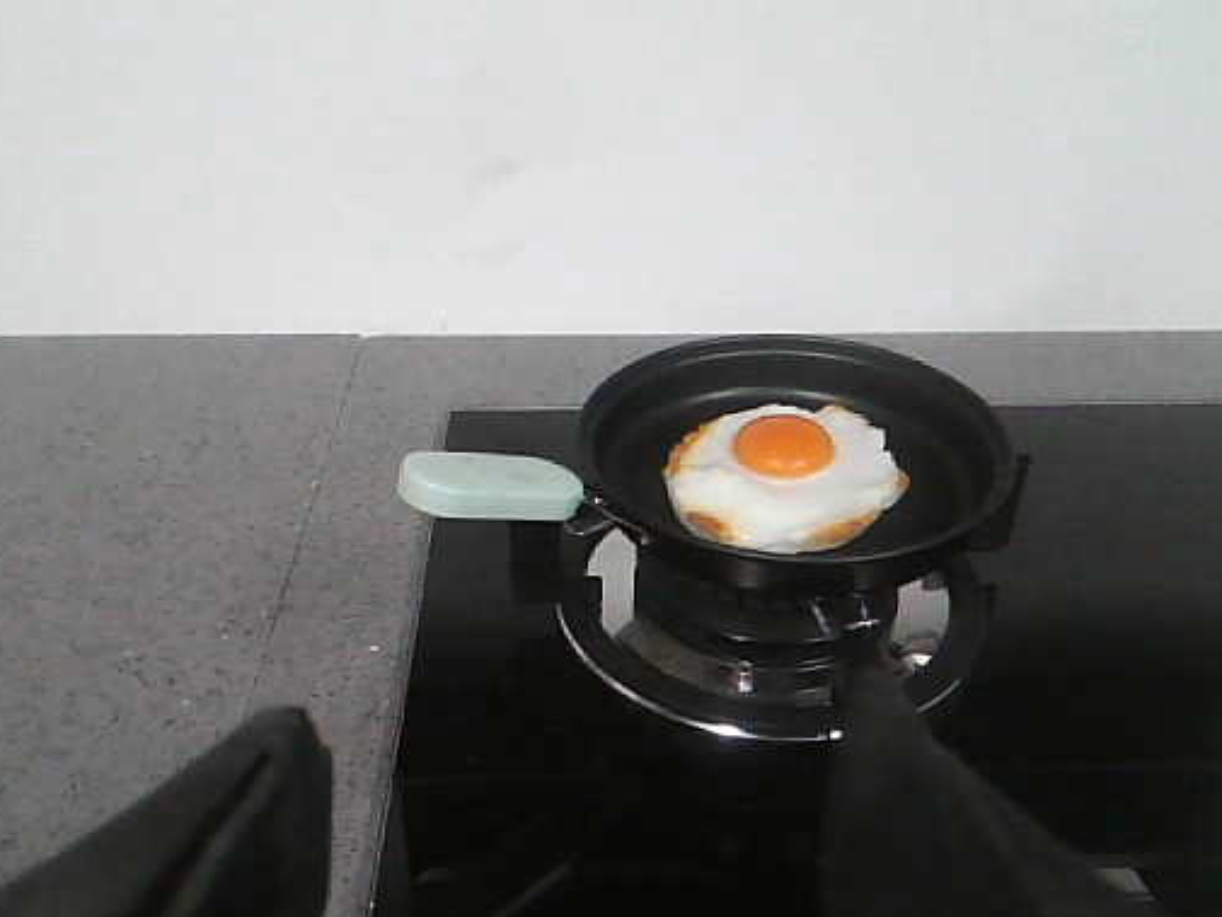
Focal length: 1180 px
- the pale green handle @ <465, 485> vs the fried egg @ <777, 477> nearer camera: pale green handle
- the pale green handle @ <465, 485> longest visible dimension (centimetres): 6.2
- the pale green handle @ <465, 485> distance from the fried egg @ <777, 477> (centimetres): 13.5
